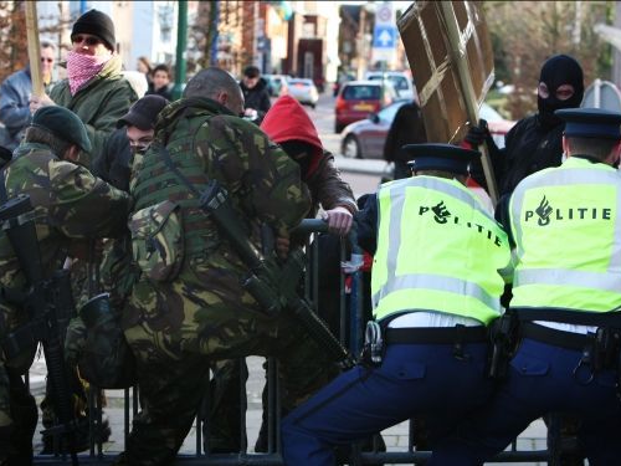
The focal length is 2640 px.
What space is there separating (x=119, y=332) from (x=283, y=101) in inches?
86.0

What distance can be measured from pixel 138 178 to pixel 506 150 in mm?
3228

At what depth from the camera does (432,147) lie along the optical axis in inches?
395

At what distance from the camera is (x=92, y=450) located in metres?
12.1

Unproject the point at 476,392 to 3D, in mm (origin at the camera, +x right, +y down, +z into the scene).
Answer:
(601, 577, 9588)

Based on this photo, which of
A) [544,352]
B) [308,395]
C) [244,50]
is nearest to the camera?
[544,352]

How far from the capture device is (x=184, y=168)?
10.7m

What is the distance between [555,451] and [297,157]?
1968 millimetres

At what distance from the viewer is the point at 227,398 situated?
12892 mm

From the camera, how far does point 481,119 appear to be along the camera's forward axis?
13126 millimetres

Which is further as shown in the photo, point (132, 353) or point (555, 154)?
point (555, 154)

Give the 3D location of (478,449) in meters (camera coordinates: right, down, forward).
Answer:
(0.64, 0.82, 10.00)

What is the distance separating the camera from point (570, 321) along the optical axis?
9614 mm

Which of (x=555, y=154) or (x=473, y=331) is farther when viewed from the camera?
(x=555, y=154)

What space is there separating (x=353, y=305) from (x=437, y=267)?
2452 mm

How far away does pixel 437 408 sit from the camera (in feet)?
31.2

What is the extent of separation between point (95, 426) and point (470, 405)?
126 inches

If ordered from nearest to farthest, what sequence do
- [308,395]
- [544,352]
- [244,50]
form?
[544,352] < [308,395] < [244,50]

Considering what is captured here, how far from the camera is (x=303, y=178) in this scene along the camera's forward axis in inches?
495

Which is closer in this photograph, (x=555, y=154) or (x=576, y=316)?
(x=576, y=316)

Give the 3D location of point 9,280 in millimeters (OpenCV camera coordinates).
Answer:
(-1245, 195, 10933)

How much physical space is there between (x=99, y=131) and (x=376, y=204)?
12.8ft

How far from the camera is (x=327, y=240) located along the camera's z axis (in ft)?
39.9
